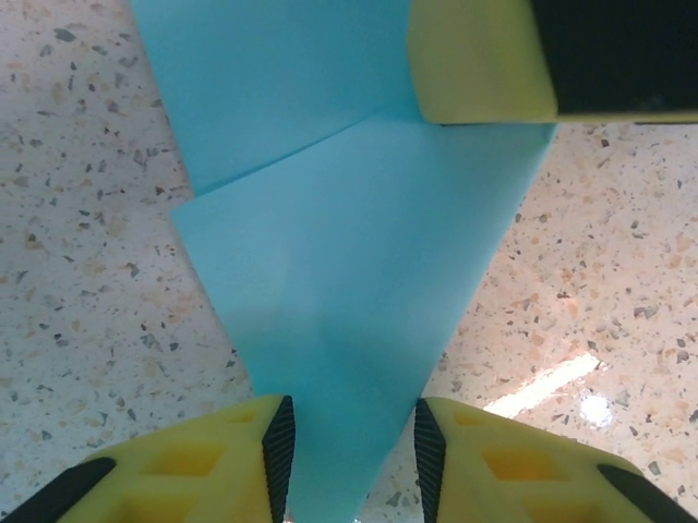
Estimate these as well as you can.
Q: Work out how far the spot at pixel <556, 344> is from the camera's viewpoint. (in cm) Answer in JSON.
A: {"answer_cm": 10.6}
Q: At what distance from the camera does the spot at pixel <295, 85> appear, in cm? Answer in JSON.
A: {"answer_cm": 10.4}
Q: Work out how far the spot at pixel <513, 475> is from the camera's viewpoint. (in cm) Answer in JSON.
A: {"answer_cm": 7.1}
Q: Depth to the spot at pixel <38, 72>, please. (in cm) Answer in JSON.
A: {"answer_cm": 10.4}
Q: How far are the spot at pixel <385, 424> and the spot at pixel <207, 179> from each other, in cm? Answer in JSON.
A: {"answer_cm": 7.4}
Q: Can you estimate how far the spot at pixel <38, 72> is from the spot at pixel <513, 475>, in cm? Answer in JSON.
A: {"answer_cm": 13.8}
